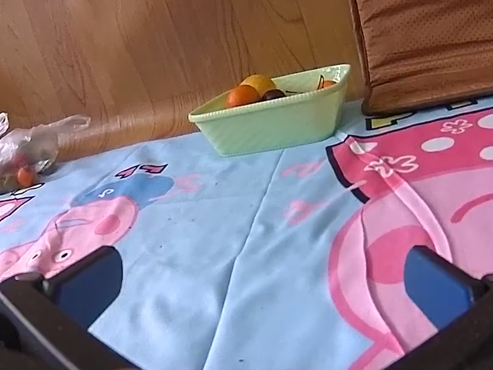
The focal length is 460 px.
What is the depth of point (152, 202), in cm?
42.8
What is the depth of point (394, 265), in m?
0.239
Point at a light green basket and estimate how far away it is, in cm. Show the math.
Location: (300, 119)
Edges: (200, 130), (343, 99)
Size in pixels = √((343 − 200)² + (130 − 99)²) = 146 px
Physical size ≈ 15.6 cm
Depth = focal length × physical size ÷ size in pixels = 460 × 15.6 ÷ 146 = 49.2 cm
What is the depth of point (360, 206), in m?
0.308
